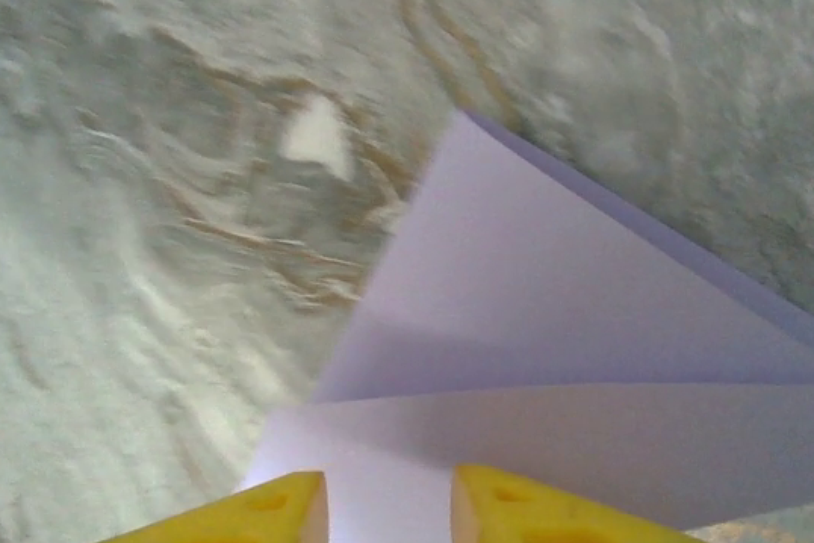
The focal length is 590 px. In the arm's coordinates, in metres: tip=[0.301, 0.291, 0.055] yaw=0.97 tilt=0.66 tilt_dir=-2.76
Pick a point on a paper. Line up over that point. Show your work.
Paper: pixel (687, 457)
Spot straight below the gripper: (464, 441)
Error right in the image ≈ 0.040 m
Error up in the image ≈ 0.004 m
Image right, in the arm's axes = (cos(yaw), sin(yaw)) = (cos(0.97), sin(0.97)) = (0.565, 0.825)
Image up, in the arm's axes = (-sin(yaw), cos(yaw)) = (-0.825, 0.565)
Move = error right × image right + error up × image up = 0.040 × (0.565, 0.825) + 0.004 × (-0.825, 0.565) = (0.019, 0.035) m
Target = tip + move = (0.301, 0.291) + (0.019, 0.035) = (0.320, 0.326) m
Distance to move = √(0.019² + 0.035²) = 0.040 m
Lined up to begin with (within 0.02 m)? 0.040 ≥ 0.02, so no
